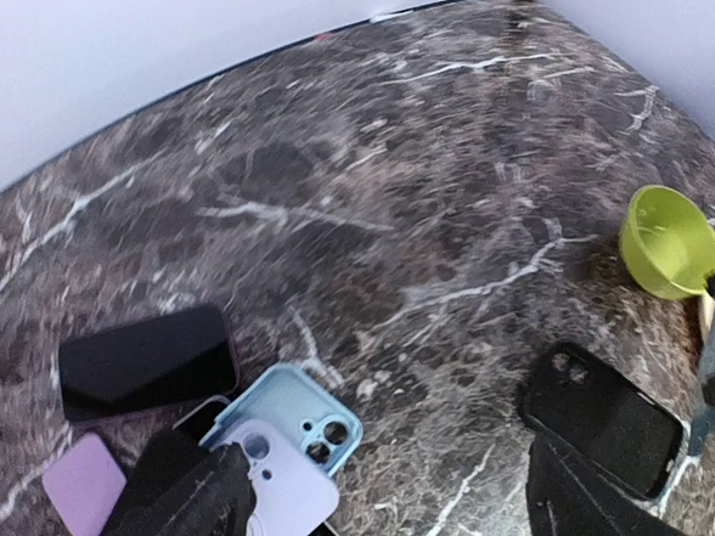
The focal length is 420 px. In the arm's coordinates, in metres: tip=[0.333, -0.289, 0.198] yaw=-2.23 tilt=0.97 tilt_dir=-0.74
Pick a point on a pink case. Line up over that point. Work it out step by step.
Pink case: pixel (85, 481)
Where the gripper would land: (355, 473)
Offset right in the picture: about -0.192 m
Offset up in the picture: about -0.033 m
Picture right, in the arm's axes = (cos(yaw), sin(yaw)) = (cos(-2.23), sin(-2.23)) = (-0.612, -0.790)
Picture up, in the arm's axes = (-sin(yaw), cos(yaw)) = (0.790, -0.612)
Move = offset right * picture right + offset up * picture up = -0.192 * (-0.612, -0.790) + (-0.033) * (0.790, -0.612) = (0.091, 0.172) m
Target = tip + move = (0.333, -0.289) + (0.091, 0.172) = (0.424, -0.117) m
Length of the move = sqrt(0.091^2 + 0.172^2) = 0.195 m
Lined up before the move (within 0.02 m)? 0.195 >= 0.02, so no
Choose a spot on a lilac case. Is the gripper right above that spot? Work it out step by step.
Lilac case: pixel (296, 494)
Where the gripper would land: (355, 473)
Offset right in the picture: about -0.036 m
Offset up in the picture: about -0.014 m
Picture right, in the arm's axes = (cos(yaw), sin(yaw)) = (cos(-2.23), sin(-2.23)) = (-0.612, -0.790)
Picture up, in the arm's axes = (-sin(yaw), cos(yaw)) = (0.790, -0.612)
Move = offset right * picture right + offset up * picture up = -0.036 * (-0.612, -0.790) + (-0.014) * (0.790, -0.612) = (0.011, 0.037) m
Target = tip + move = (0.333, -0.289) + (0.011, 0.037) = (0.344, -0.252) m
Length of the move = sqrt(0.011^2 + 0.037^2) = 0.039 m
Lined up (within 0.02 m)? 0.039 >= 0.02, so no
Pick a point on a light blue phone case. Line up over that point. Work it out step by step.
Light blue phone case: pixel (285, 396)
Where the gripper would land: (355, 473)
Offset right in the picture: about -0.047 m
Offset up in the picture: about 0.049 m
Picture right, in the arm's axes = (cos(yaw), sin(yaw)) = (cos(-2.23), sin(-2.23)) = (-0.612, -0.790)
Picture up, in the arm's axes = (-sin(yaw), cos(yaw)) = (0.790, -0.612)
Move = offset right * picture right + offset up * picture up = -0.047 * (-0.612, -0.790) + 0.049 * (0.790, -0.612) = (0.067, 0.007) m
Target = tip + move = (0.333, -0.289) + (0.067, 0.007) = (0.400, -0.282) m
Length of the move = sqrt(0.067^2 + 0.007^2) = 0.067 m
Lined up before the move (within 0.02 m)? 0.067 >= 0.02, so no
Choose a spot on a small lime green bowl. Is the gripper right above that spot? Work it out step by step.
Small lime green bowl: pixel (669, 243)
Where the gripper would land: (355, 473)
Offset right in the picture: about 0.305 m
Offset up in the picture: about 0.182 m
Picture right, in the arm's axes = (cos(yaw), sin(yaw)) = (cos(-2.23), sin(-2.23)) = (-0.612, -0.790)
Picture up, in the arm's axes = (-sin(yaw), cos(yaw)) = (0.790, -0.612)
Move = offset right * picture right + offset up * picture up = 0.305 * (-0.612, -0.790) + 0.182 * (0.790, -0.612) = (-0.043, -0.352) m
Target = tip + move = (0.333, -0.289) + (-0.043, -0.352) = (0.290, -0.641) m
Length of the move = sqrt((-0.043)^2 + (-0.352)^2) = 0.355 m
Lined up (within 0.02 m)? 0.355 >= 0.02, so no
